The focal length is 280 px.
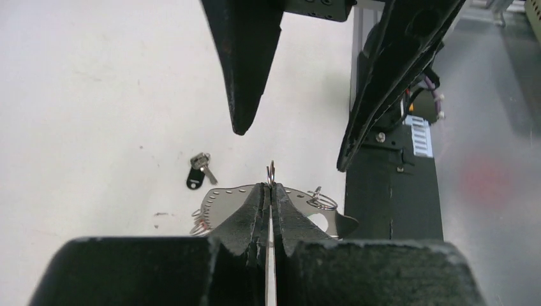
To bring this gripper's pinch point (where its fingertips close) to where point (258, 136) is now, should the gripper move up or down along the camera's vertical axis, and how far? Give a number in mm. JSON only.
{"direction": "up", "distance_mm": 46}

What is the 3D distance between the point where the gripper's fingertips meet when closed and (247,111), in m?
0.047

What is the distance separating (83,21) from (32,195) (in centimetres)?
34.9

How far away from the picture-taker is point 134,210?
1.166 feet

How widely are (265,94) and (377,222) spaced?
256 mm

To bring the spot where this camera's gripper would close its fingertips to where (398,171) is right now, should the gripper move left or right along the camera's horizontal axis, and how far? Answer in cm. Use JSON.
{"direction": "right", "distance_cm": 17.9}

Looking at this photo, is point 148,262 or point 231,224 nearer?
point 148,262

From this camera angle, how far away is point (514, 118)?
451 millimetres

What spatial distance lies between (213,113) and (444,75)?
412 millimetres

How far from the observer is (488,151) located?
0.419 meters

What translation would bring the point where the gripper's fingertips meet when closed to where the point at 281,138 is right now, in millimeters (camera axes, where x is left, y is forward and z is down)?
(-12, 266, -44)

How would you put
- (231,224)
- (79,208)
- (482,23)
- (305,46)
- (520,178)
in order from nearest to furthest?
(231,224)
(79,208)
(520,178)
(305,46)
(482,23)

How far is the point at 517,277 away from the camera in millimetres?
337

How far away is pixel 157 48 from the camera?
49.2cm

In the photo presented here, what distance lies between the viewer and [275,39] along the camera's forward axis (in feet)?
0.533

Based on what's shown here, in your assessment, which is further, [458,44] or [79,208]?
[458,44]

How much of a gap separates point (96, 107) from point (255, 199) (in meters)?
0.424

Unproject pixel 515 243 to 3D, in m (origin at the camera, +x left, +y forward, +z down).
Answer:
(-0.314, 0.356, 0.115)

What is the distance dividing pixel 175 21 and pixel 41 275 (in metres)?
0.456

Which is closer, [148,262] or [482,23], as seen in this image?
[148,262]

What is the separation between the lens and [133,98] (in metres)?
0.438

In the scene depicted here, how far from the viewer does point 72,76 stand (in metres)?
0.455

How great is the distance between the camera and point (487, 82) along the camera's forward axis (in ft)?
1.597

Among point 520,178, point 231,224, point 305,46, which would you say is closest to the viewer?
point 231,224

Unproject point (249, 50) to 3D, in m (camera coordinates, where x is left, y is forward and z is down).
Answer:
(0.012, 0.141, -0.054)

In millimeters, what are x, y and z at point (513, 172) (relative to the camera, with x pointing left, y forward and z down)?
(-354, 404, 25)

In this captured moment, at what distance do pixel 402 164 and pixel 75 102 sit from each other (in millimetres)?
508
